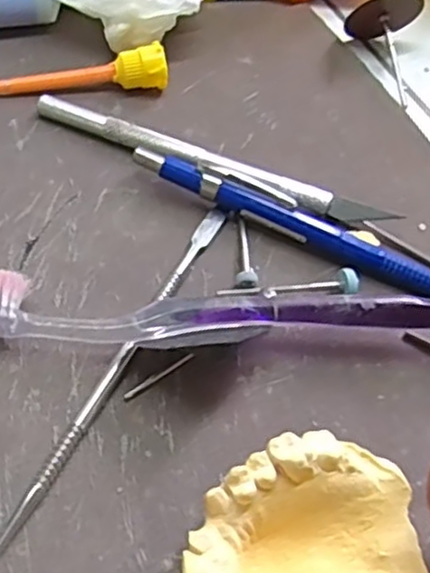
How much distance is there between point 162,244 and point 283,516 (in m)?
0.10

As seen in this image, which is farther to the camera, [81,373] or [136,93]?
[136,93]

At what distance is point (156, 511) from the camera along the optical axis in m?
0.19

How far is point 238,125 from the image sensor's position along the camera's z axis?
10.88 inches

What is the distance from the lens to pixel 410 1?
1.012 ft

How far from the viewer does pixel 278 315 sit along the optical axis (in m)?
0.21

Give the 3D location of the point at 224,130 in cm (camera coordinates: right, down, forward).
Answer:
(0.3, -6.2, 27.3)

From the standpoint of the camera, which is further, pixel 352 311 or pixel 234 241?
pixel 234 241

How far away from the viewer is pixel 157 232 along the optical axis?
0.24 m

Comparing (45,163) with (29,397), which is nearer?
(29,397)

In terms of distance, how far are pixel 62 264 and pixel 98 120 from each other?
6.3 centimetres

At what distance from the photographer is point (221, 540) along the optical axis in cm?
17.1

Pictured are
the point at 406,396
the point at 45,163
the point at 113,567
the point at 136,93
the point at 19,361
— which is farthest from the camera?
the point at 136,93

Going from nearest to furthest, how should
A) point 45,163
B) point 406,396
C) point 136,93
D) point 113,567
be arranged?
point 113,567 → point 406,396 → point 45,163 → point 136,93

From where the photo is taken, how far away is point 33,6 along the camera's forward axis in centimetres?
27.2

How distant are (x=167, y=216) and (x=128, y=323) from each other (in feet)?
0.17

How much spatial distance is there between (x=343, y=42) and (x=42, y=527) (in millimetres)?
246

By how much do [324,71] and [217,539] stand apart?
21.0cm

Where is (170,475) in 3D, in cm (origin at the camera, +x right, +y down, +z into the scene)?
(-1.3, 5.4, 19.3)

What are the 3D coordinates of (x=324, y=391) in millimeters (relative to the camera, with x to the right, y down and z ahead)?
(33, 33, 218)

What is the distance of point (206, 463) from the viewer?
0.20 meters

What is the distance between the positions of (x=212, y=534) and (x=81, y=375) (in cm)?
6.2

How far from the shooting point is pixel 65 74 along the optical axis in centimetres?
26.4
